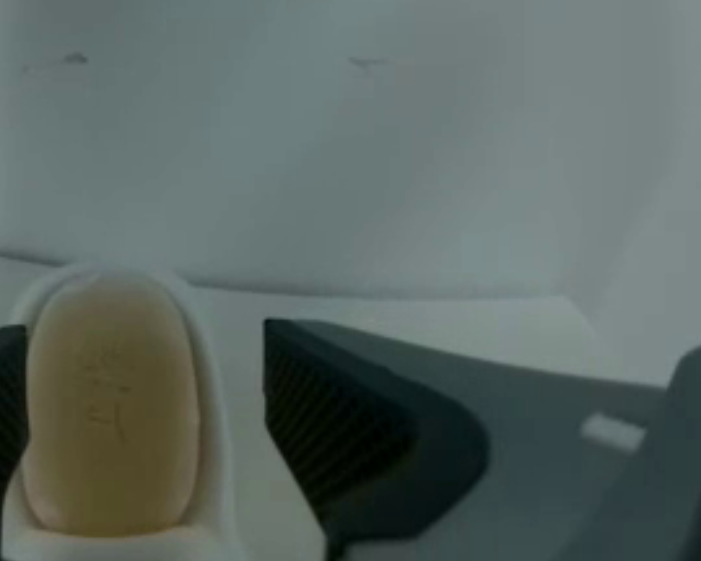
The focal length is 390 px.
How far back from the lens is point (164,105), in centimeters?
18.9 centimeters.
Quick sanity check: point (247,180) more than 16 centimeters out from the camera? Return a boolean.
True
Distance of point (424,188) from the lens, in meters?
0.268 meters.
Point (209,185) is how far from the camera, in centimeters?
22.6 centimeters.
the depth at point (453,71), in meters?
0.229 meters.
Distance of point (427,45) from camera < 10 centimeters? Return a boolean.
False
